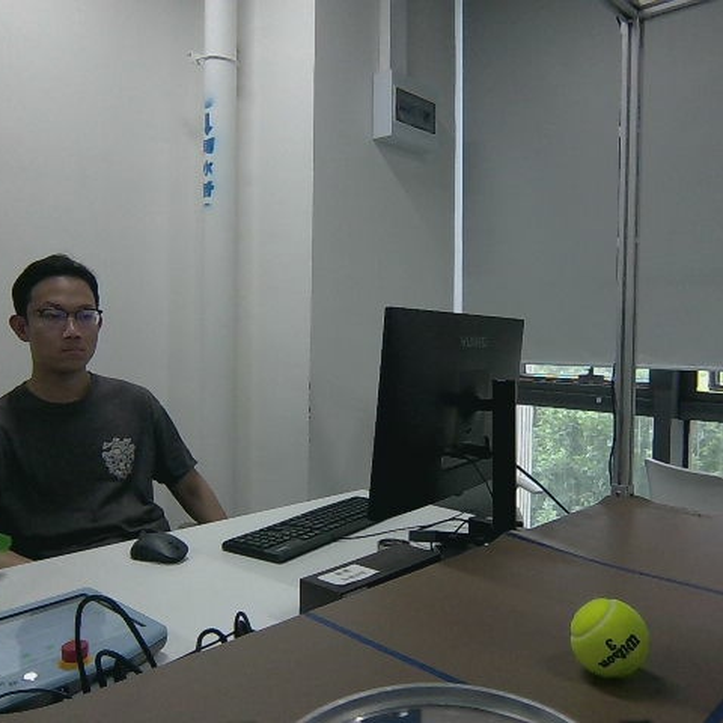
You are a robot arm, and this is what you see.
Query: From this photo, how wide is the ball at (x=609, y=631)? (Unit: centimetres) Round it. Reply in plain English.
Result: It's about 7 cm across.
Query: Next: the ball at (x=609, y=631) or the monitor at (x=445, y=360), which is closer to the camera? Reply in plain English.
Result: The ball is in front.
